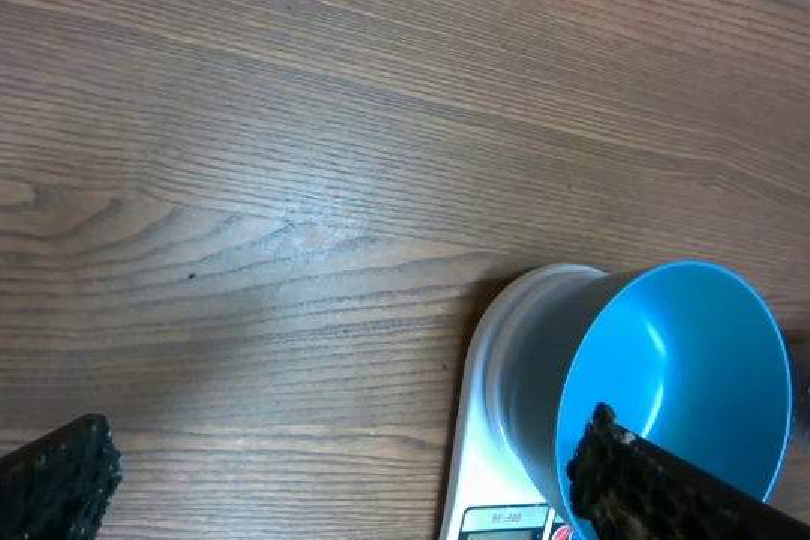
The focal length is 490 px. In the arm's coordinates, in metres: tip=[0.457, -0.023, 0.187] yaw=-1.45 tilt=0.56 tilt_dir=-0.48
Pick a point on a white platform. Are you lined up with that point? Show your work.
White platform: at (512, 368)
Where the gripper would land: (239, 329)
Gap right in the image ≈ 0.145 m
Gap up in the image ≈ -0.021 m
Image right, in the arm's axes = (cos(yaw), sin(yaw)) = (cos(-1.45), sin(-1.45)) = (0.121, -0.993)
Image up, in the arm's axes = (-sin(yaw), cos(yaw)) = (0.993, 0.121)
Move = gap right × image right + gap up × image up = 0.145 × (0.121, -0.993) + (-0.021) × (0.993, 0.121) = (-0.003, -0.147) m
Target = tip + move = (0.457, -0.023) + (-0.003, -0.147) = (0.454, -0.170) m
Length of the move = √((-0.003)² + (-0.147)²) = 0.147 m
Lined up (within 0.02 m)? 0.147 ≥ 0.02, so no
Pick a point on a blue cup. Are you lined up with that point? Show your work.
Blue cup: at (686, 374)
Where the gripper would land: (239, 329)
Gap right in the image ≈ 0.278 m
Gap up in the image ≈ -0.032 m
Image right, in the arm's axes = (cos(yaw), sin(yaw)) = (cos(-1.45), sin(-1.45)) = (0.121, -0.993)
Image up, in the arm's axes = (-sin(yaw), cos(yaw)) = (0.993, 0.121)
Move = gap right × image right + gap up × image up = 0.278 × (0.121, -0.993) + (-0.032) × (0.993, 0.121) = (0.002, -0.280) m
Target = tip + move = (0.457, -0.023) + (0.002, -0.280) = (0.459, -0.303) m
Length of the move = √(0.002² + (-0.280)²) = 0.280 m
Lined up (within 0.02 m)? 0.280 ≥ 0.02, so no
